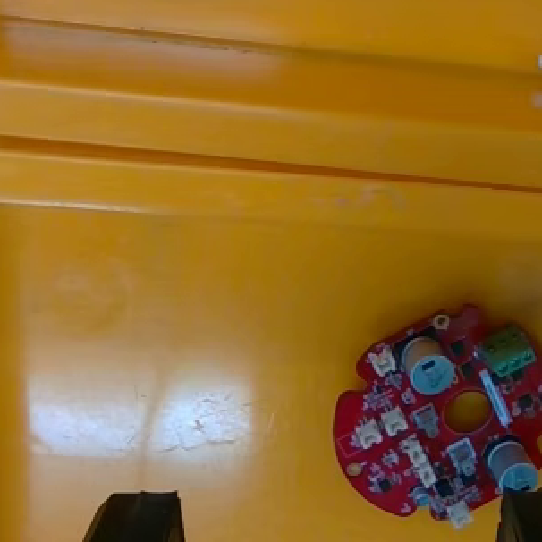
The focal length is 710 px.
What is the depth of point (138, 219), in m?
0.253
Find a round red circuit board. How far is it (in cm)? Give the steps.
Position in the image: (399, 442)
Edge pixels: (353, 484), (536, 346)
Size in pixels = sqrt((536 - 353)**2 + (484 - 346)**2) = 229 px
Actual size ~ 9.0 cm
Depth = focal length * actual size / size in pixels = 710 * 9.0 / 229 = 27.9 cm
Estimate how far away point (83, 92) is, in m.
0.177
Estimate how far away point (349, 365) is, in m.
0.276
